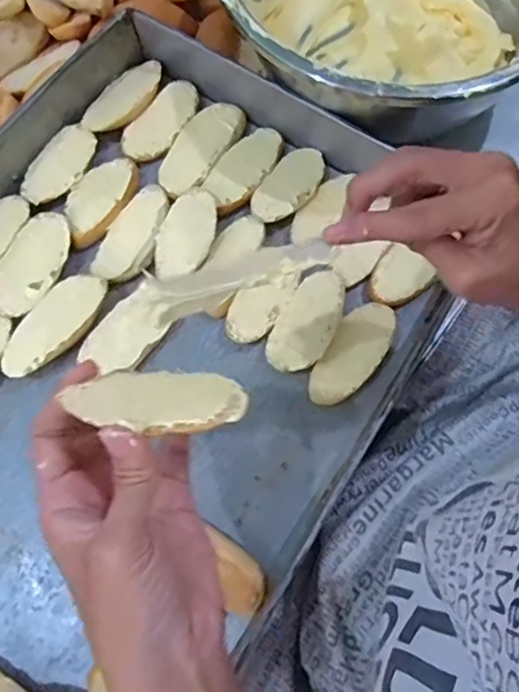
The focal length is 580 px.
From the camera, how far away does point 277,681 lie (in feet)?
1.39

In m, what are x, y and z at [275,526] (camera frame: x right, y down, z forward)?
(0.013, 0.127, 0.425)

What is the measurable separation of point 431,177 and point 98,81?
13.88 inches

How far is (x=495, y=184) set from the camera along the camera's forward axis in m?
0.27

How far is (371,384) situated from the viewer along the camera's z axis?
0.44 metres

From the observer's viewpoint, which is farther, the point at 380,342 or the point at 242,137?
the point at 242,137

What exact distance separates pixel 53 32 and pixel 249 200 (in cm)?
23.9

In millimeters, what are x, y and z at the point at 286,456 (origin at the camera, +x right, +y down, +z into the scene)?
(21, 81, 439)

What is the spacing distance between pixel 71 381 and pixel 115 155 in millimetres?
291

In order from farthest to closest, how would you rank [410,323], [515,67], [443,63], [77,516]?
[443,63]
[410,323]
[515,67]
[77,516]

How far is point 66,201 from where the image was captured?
0.49 meters

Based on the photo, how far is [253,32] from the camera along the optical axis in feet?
1.32

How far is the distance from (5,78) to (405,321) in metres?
0.41

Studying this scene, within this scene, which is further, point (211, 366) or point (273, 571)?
point (211, 366)

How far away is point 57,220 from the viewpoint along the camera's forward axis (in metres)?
0.48

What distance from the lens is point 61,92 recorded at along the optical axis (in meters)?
0.49

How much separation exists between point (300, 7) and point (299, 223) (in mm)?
232

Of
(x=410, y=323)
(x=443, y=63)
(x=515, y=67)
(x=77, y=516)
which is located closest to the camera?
(x=77, y=516)

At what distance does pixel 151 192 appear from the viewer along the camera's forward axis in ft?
1.61

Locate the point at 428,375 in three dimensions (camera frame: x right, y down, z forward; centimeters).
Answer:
(14.9, 2.6, 50.3)

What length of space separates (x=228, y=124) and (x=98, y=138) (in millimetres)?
114

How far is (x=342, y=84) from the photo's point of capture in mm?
389

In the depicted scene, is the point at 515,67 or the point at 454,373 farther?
the point at 454,373
